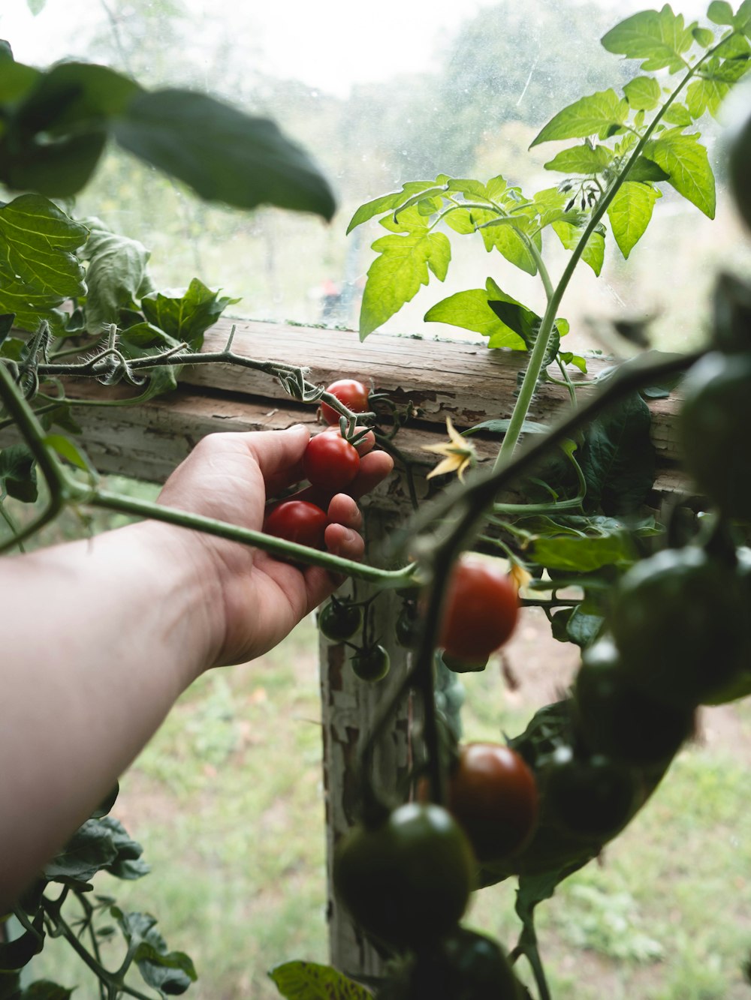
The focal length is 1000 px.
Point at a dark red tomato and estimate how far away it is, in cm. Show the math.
Pixel: (494, 799)
Edge pixels: (482, 743), (505, 857)
Size in the image = √((505 - 482)² + (857 - 743)²) = 116 px
Actual size ≈ 2.9 cm
Distance from the camera = focal length · actual size / size in the image = 1000 · 2.9 / 116 = 25.0 cm
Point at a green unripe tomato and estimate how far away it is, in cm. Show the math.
Pixel: (407, 875)
Edge pixels: (366, 931), (450, 814)
Size in the image = √((450 - 366)² + (931 - 814)²) = 144 px
Actual size ≈ 3.3 cm
Distance from the camera = focal length · actual size / size in the image = 1000 · 3.3 / 144 = 22.9 cm
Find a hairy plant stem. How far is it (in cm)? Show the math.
Pixel: (568, 276)
Edge pixels: (496, 465), (721, 42)
Size in the image = √((721 - 496)² + (465 - 42)²) = 479 px
Actual size ≈ 20.7 cm
Distance from the camera = focal length · actual size / size in the image = 1000 · 20.7 / 479 = 43.2 cm
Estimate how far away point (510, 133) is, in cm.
55.5
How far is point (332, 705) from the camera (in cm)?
63.7
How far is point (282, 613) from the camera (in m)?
0.473
